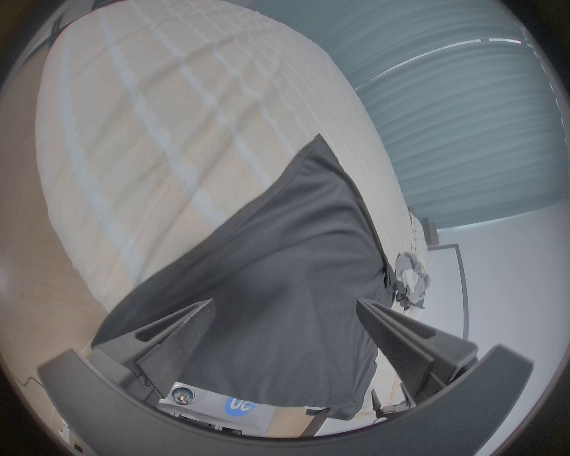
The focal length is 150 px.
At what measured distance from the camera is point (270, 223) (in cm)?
16.9

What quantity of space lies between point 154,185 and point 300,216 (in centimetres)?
16.5

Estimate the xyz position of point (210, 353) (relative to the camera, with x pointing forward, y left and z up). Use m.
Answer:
(0.104, 0.065, -0.110)

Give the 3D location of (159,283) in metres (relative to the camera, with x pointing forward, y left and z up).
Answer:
(0.087, 0.089, -0.039)

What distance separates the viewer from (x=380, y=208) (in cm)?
48.9

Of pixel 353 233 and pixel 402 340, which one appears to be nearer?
pixel 402 340

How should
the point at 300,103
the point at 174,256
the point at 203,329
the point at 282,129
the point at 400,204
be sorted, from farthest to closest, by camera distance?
the point at 400,204, the point at 300,103, the point at 282,129, the point at 174,256, the point at 203,329

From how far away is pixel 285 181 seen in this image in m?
0.197

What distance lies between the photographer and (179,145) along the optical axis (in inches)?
4.58

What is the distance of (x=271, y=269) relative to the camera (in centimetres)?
16.0

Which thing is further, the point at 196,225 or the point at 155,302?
the point at 196,225

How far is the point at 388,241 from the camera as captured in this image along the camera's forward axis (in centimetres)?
50.6

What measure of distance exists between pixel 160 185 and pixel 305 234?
0.169m

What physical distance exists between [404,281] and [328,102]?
690 millimetres

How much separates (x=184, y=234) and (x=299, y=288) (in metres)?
0.139

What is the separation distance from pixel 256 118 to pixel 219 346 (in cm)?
26.4

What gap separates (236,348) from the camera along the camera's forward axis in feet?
0.390

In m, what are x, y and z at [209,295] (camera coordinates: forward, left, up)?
(0.115, 0.063, -0.056)

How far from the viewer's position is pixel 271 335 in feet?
0.473

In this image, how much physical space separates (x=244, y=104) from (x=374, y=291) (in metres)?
0.464

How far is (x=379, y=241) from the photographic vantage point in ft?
1.282

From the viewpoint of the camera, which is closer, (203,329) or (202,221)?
(203,329)

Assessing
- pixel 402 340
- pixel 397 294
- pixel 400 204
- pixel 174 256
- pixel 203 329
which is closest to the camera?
pixel 402 340
